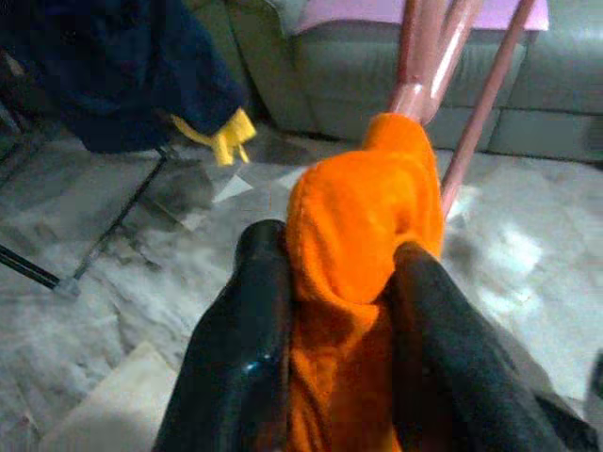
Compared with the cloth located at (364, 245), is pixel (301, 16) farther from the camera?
yes
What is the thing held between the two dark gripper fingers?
It is a piece of bright orange cloth.
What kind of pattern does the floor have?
The floor has a marbled pattern in grey and white.
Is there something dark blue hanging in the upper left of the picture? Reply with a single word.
Yes
